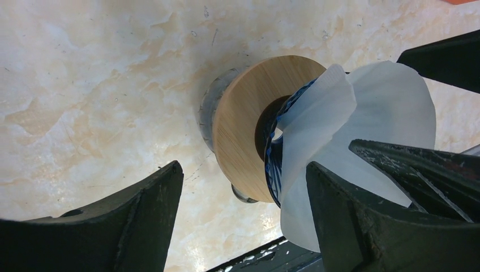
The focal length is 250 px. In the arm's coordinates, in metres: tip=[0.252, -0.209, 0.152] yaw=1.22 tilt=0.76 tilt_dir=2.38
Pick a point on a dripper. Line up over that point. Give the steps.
Dripper: pixel (238, 124)
Going straight down, the gripper lands at: (227, 154)
Error right in the image ≈ 0.008 m
Error up in the image ≈ 0.022 m
Image right, in the arm's axes = (cos(yaw), sin(yaw)) = (cos(1.22), sin(1.22)) = (0.344, 0.939)
Image up, in the arm's axes = (-sin(yaw), cos(yaw)) = (-0.939, 0.344)
Move = error right × image right + error up × image up = 0.008 × (0.344, 0.939) + 0.022 × (-0.939, 0.344) = (-0.018, 0.015) m
New position = tip + move = (0.252, -0.209) + (-0.018, 0.015) = (0.234, -0.194) m
Length of the move = √((-0.018)² + 0.015²) = 0.023 m
Lined up before moving (within 0.02 m)? 0.023 ≥ 0.02, so no
